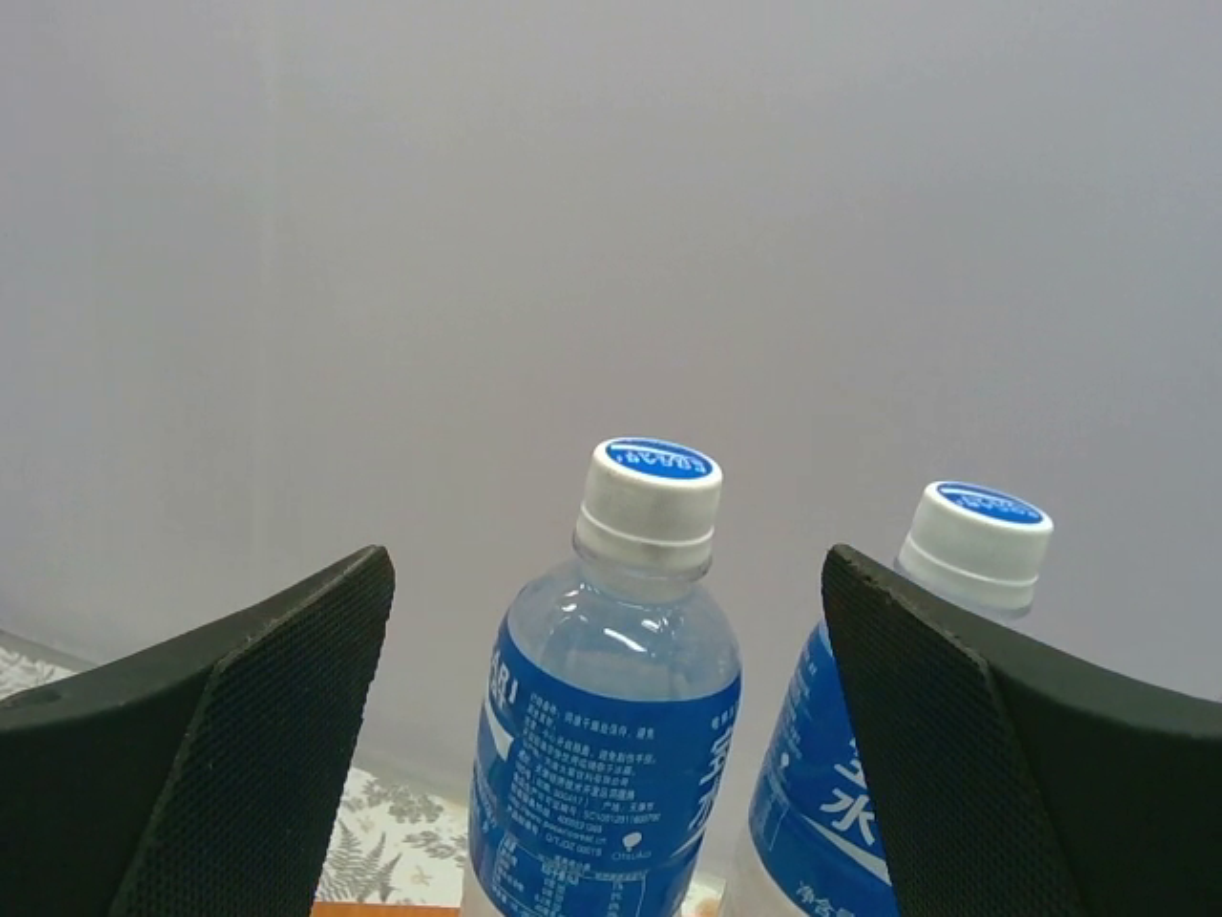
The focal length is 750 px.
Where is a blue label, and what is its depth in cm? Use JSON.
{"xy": [596, 788], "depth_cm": 16.1}
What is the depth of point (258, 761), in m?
0.09
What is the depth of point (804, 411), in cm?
56.9
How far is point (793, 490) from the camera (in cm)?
58.6
